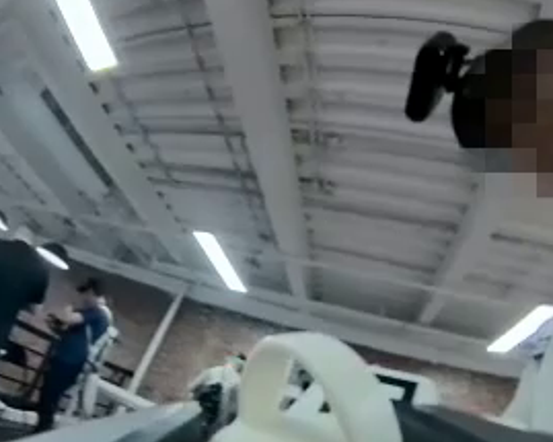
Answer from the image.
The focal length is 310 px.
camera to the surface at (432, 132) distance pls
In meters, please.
1.951 meters
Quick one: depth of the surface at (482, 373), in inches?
131.4 inches
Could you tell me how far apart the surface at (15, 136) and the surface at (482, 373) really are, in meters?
6.980 meters
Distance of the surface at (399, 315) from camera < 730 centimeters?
Yes
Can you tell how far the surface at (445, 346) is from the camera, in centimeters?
355.6 centimeters
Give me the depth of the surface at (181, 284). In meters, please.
4.758 meters
